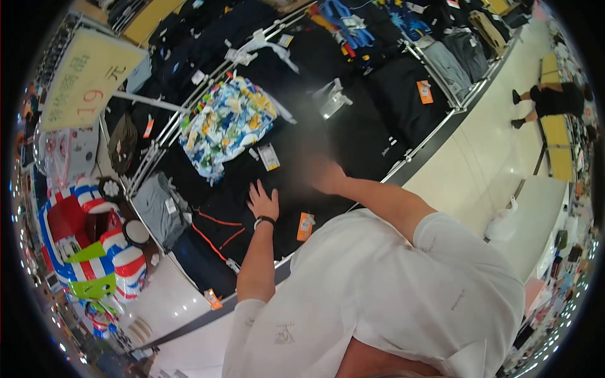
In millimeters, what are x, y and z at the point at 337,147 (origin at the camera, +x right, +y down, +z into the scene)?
(101, -132, 690)

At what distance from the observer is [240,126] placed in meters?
0.613

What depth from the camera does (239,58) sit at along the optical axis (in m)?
0.545

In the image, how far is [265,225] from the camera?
0.562m

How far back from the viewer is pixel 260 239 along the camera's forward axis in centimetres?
51.0

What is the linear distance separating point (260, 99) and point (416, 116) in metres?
0.614

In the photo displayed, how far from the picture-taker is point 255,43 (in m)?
0.549

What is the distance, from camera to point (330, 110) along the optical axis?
0.549m

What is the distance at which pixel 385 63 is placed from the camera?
2.047 feet

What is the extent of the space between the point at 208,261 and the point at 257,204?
0.422 m

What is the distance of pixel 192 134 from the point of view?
0.594 metres

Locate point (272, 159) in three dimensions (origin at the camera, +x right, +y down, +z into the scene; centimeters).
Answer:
(-12.4, -8.2, 63.5)

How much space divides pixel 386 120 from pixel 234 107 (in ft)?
1.804

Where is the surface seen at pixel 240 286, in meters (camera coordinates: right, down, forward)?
(-0.161, 0.238, 0.383)

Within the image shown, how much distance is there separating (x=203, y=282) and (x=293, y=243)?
523 millimetres

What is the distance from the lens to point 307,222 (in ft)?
2.214
